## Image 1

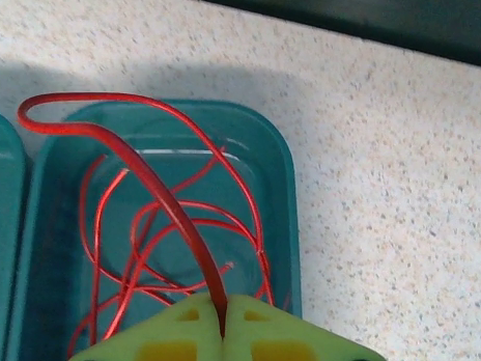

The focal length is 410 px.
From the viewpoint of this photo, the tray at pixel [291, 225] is 25.2 cm away.
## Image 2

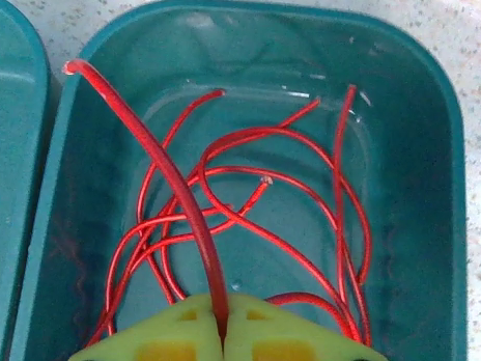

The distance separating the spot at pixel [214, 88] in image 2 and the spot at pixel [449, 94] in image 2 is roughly 11.5 cm.
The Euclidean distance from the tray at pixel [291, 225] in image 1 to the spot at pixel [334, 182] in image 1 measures 9.4 cm.
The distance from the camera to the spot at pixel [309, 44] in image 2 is 19.0 cm.
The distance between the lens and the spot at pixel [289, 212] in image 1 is 25.4 cm.
